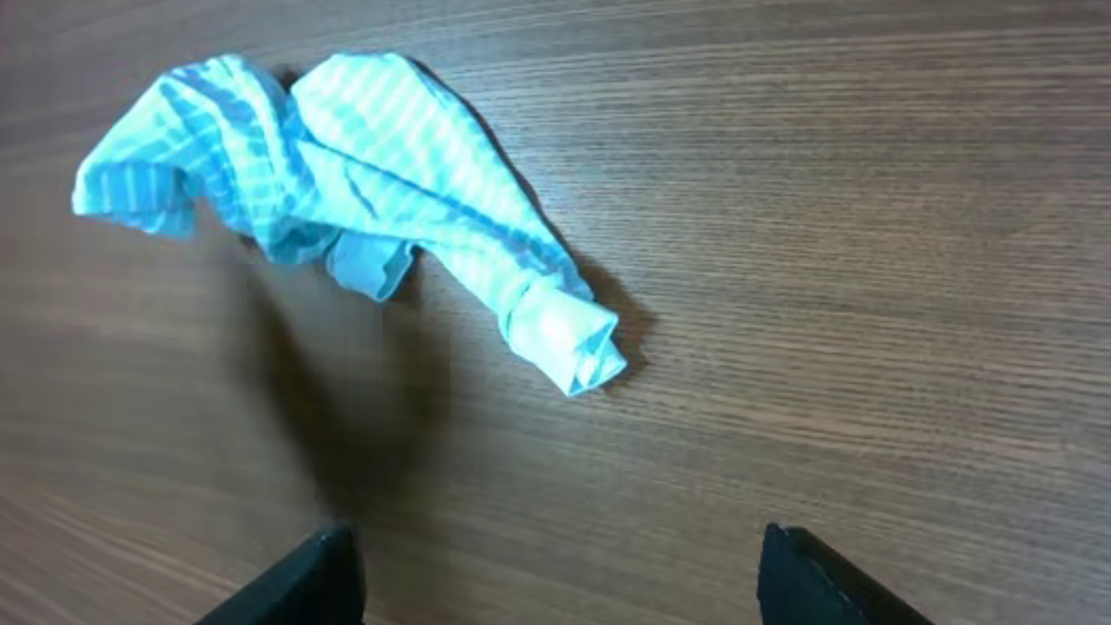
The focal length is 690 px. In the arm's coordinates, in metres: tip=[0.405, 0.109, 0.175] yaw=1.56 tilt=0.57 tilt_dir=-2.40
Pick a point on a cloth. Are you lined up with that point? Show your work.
Cloth: pixel (347, 167)
Going straight down, the gripper lands at: (770, 385)
Offset right in the picture ~ -0.190 m
Offset up in the picture ~ 0.092 m
Picture right, in the arm's axes = (cos(yaw), sin(yaw)) = (cos(1.56), sin(1.56)) = (0.011, 1.000)
Picture up, in the arm's axes = (-sin(yaw), cos(yaw)) = (-1.000, 0.011)
Move = offset right * picture right + offset up * picture up = -0.190 * (0.011, 1.000) + 0.092 * (-1.000, 0.011) = (-0.094, -0.189) m
Goal = tip + move = (0.405, 0.109) + (-0.094, -0.189) = (0.311, -0.080) m
Distance to move = sqrt((-0.094)**2 + (-0.189)**2) = 0.211 m
Lined up (within 0.02 m)? 0.211 >= 0.02, so no
